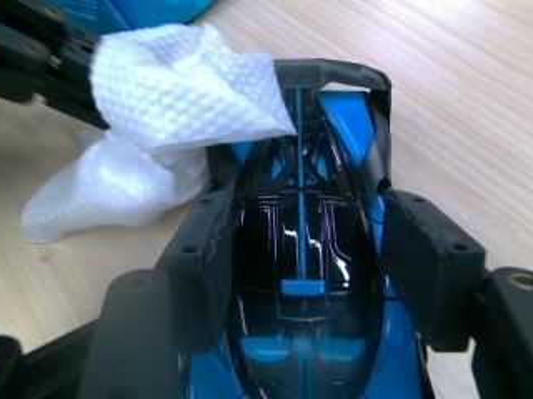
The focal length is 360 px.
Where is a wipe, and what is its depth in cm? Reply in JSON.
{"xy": [185, 93], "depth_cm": 10.3}
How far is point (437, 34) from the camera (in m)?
0.19
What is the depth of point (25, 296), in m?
0.13
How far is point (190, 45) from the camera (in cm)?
11.5
